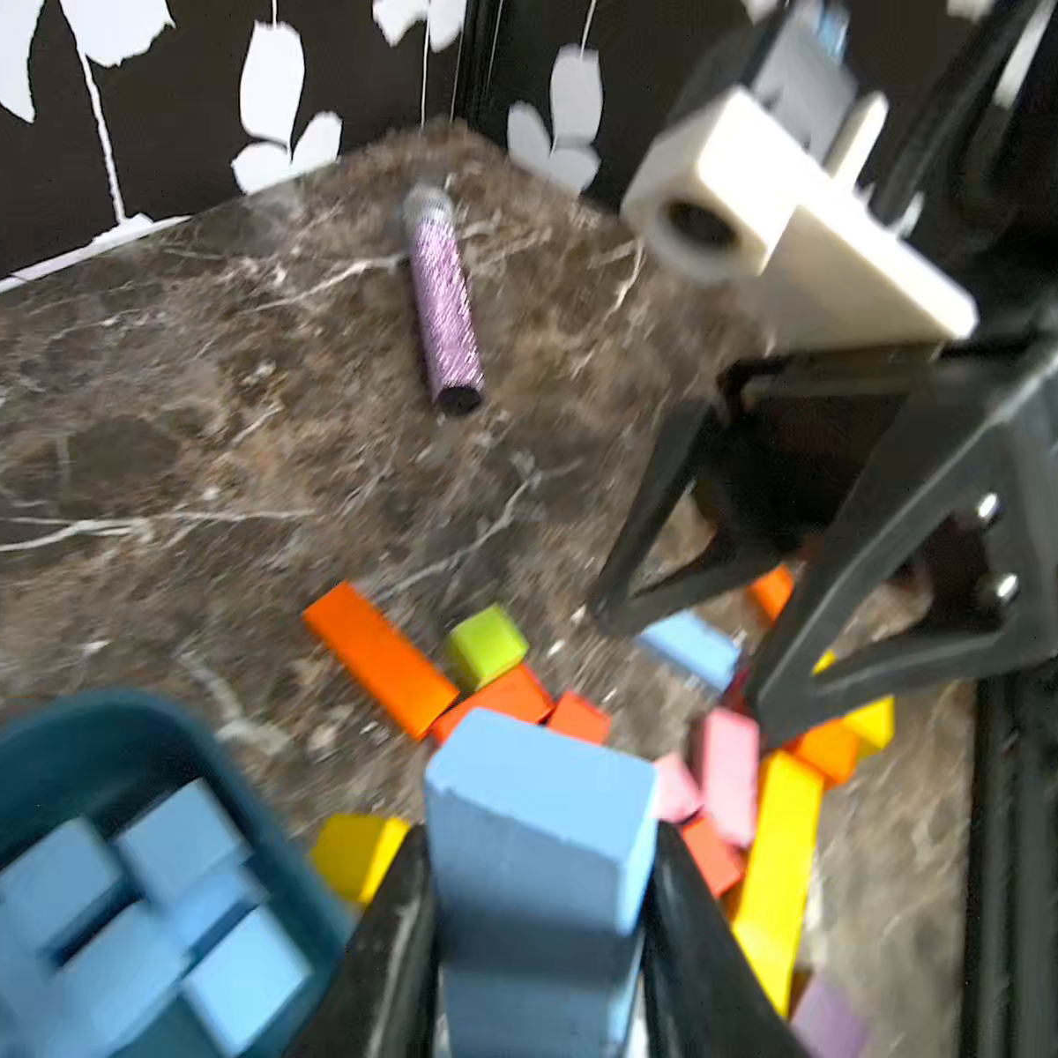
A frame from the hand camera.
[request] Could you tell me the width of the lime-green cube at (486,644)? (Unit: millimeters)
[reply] roughly 37 millimeters
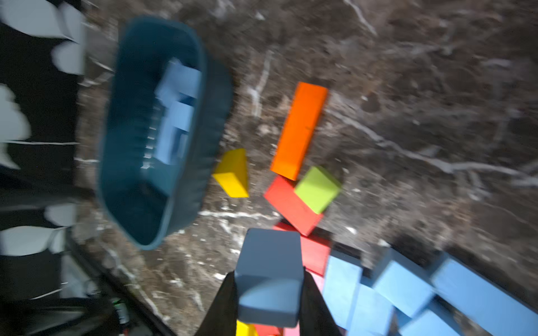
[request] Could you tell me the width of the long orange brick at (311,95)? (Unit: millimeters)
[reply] roughly 31 millimeters
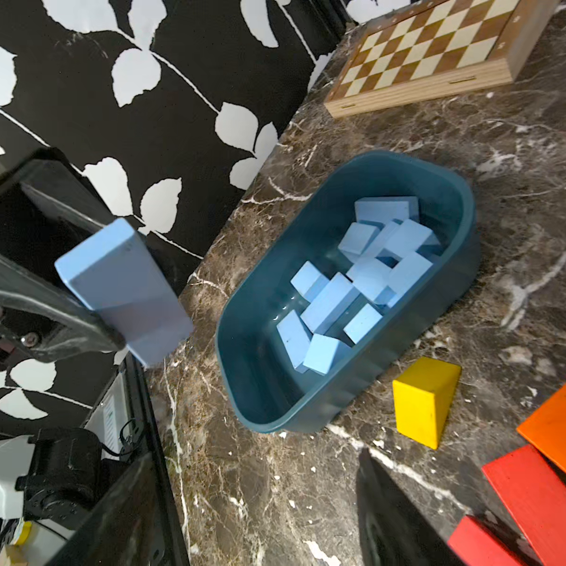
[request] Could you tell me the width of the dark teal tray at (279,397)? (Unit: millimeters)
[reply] roughly 165 millimeters
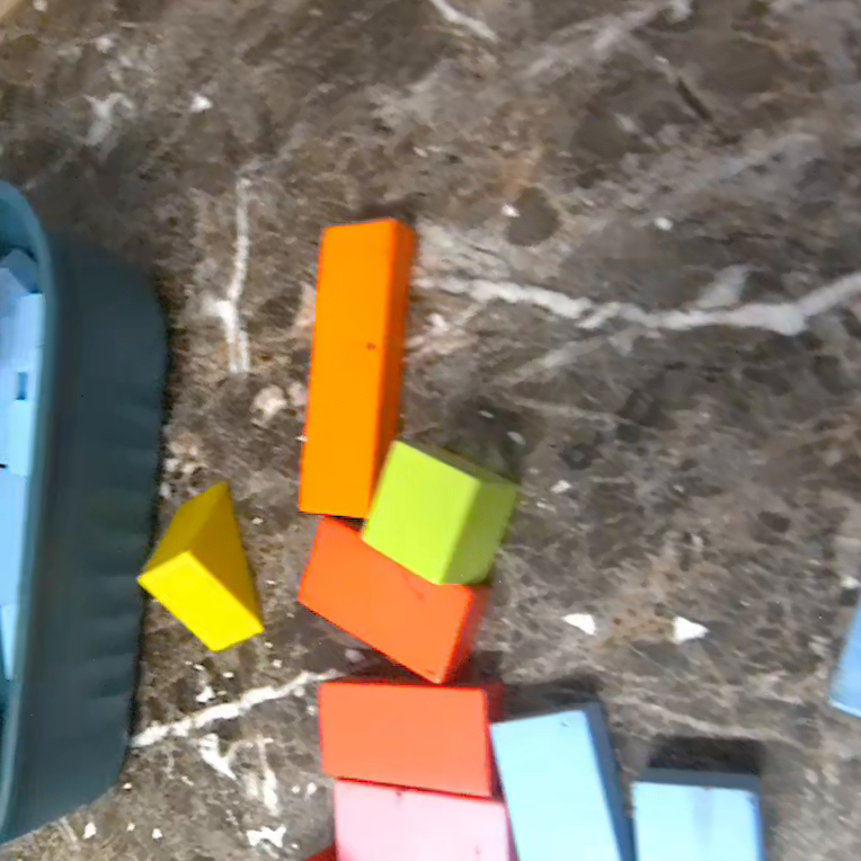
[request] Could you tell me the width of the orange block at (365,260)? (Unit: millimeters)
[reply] roughly 31 millimeters
